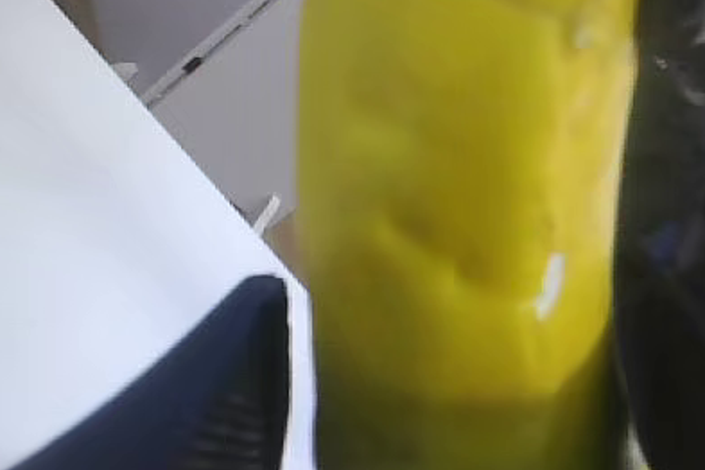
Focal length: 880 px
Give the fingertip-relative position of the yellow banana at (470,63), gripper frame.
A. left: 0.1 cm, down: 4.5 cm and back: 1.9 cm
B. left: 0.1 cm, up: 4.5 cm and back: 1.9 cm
B
